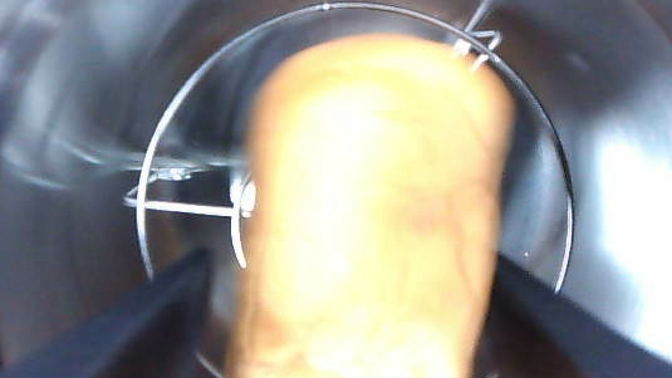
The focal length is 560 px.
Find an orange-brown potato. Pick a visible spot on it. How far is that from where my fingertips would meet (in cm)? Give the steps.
Where the fingertips would meet: pixel (346, 264), depth ≈ 12.3 cm
Orange-brown potato: pixel (369, 231), depth ≈ 9.1 cm
Forward = object depth - fingertip depth = 9.1 - 12.3 = -3.2 cm
Right of the fingertips ≈ 0.4 cm
Down from the fingertips ≈ -1.3 cm
Total distance = √(forward² + right² + down²) = √((-3.2)² + 0.4² + (-1.3)²) = 3.5 cm
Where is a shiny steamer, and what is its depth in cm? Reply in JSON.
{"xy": [633, 81], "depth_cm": 12.9}
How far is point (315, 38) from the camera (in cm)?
14.5
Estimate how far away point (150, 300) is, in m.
0.10
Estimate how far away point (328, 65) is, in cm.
9.8
